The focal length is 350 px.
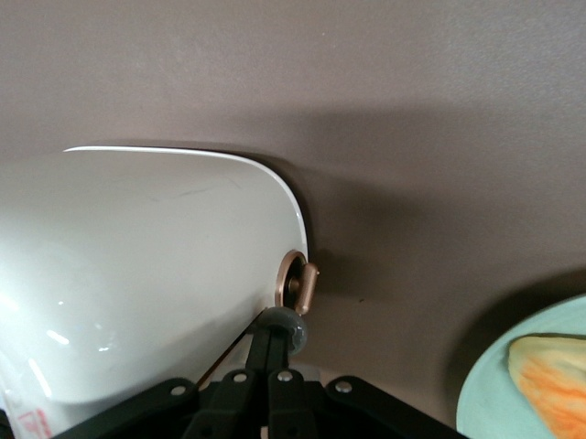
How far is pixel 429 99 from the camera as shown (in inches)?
7.17

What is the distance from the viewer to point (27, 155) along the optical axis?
32.5cm

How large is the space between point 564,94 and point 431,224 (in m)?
0.09

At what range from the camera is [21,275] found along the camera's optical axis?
0.336 feet

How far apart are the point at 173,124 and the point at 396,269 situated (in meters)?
0.18

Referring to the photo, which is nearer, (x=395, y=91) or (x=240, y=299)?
(x=240, y=299)

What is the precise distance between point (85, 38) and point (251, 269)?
227mm

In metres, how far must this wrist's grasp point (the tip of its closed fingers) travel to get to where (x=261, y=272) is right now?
0.03

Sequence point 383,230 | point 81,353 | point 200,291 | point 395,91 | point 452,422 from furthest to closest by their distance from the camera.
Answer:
point 452,422 > point 383,230 > point 395,91 > point 200,291 > point 81,353

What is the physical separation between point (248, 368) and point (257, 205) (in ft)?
0.28

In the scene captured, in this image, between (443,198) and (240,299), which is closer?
(240,299)

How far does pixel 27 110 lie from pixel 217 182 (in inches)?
9.67

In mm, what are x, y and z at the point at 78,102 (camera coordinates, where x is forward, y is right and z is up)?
(279, -175, 94)

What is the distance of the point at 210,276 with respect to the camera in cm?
13.8

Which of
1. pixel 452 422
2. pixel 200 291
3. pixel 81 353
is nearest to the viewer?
pixel 81 353

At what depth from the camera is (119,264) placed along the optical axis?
11.3cm

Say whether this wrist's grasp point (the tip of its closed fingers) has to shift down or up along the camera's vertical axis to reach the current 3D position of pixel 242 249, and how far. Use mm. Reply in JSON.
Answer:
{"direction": "up", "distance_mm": 40}

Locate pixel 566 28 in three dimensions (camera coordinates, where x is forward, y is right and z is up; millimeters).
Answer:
(153, 118, 84)

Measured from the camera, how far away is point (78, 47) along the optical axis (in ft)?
0.86

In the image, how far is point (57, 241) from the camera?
0.363 ft

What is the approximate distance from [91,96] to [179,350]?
240 millimetres

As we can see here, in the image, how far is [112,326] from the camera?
103mm

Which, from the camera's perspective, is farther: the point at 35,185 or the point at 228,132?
the point at 228,132

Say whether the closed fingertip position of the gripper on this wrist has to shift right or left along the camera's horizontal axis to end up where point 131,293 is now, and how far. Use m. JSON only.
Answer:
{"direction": "left", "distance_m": 0.042}

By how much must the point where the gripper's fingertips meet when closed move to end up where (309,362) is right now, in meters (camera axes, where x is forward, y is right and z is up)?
(0.115, 0.020, -0.056)

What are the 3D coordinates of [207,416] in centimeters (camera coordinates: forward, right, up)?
(8.3, -2.1, -4.6)

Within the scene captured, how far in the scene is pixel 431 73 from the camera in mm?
178
